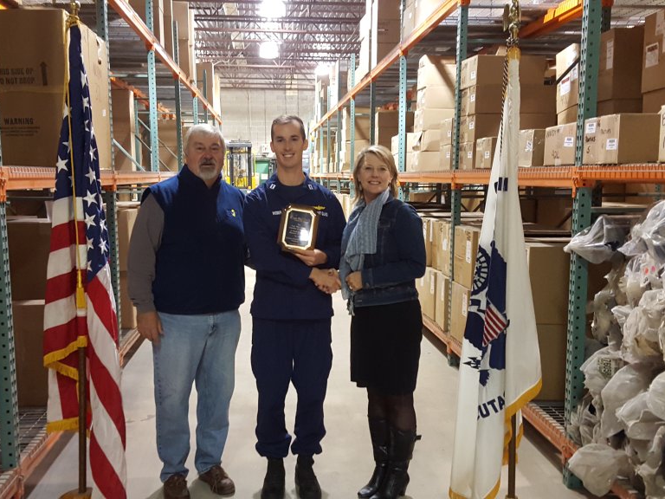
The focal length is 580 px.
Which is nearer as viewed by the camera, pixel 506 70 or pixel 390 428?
pixel 506 70

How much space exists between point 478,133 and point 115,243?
300cm

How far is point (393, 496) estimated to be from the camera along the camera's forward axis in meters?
2.89

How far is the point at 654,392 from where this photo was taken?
2386mm

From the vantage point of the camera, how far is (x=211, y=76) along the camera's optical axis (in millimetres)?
12032

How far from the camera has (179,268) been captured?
283 centimetres

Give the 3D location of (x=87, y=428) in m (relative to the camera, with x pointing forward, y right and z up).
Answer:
(2.78, -1.19, -0.87)

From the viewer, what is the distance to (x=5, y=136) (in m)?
3.12

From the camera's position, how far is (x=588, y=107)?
9.97ft

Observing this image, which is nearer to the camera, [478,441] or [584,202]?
[478,441]

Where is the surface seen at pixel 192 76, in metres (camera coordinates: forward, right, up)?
(8.68, -2.11, 2.60)

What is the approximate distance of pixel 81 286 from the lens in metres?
2.34

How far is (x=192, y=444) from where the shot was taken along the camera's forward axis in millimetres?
3644

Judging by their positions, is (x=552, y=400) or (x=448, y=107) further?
(x=448, y=107)

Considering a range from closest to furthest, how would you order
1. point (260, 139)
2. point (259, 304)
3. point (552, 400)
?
point (259, 304)
point (552, 400)
point (260, 139)

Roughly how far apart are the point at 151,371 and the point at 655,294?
3.95 meters

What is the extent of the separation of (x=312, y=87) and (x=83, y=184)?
2540cm

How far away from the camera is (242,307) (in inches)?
298

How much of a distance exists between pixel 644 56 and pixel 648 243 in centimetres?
128

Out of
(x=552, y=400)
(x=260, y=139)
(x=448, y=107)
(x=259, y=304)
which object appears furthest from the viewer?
(x=260, y=139)

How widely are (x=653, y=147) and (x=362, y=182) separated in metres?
1.35

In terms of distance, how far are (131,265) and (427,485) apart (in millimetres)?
1955

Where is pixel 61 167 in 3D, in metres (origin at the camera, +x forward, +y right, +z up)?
(2.34, -1.11, 0.34)
